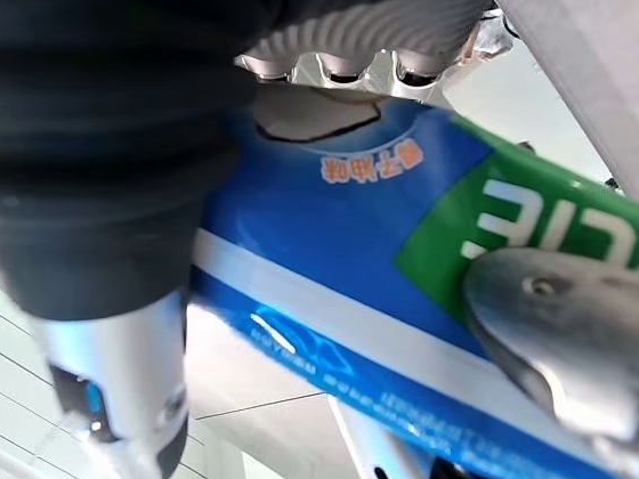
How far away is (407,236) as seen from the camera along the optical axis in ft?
0.27

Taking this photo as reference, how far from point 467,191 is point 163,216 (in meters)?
0.06

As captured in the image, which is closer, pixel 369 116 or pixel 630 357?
pixel 630 357

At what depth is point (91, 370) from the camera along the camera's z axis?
0.07 meters

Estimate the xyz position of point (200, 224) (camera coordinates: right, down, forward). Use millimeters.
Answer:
(-26, -3, 78)

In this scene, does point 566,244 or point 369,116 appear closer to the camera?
point 566,244

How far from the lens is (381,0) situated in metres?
0.07

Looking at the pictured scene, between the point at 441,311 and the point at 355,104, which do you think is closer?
the point at 441,311

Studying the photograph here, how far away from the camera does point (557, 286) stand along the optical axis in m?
0.07

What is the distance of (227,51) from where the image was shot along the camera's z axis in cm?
6.3

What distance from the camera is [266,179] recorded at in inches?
3.25

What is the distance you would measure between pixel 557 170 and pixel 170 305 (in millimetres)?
90

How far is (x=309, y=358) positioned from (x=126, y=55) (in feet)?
0.21

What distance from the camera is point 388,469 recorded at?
0.10 metres

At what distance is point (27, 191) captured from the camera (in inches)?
2.01

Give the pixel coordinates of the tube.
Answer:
[339,273]

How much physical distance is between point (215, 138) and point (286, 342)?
4.5 cm

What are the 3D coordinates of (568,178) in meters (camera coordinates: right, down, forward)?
(0.055, -0.013, 0.081)
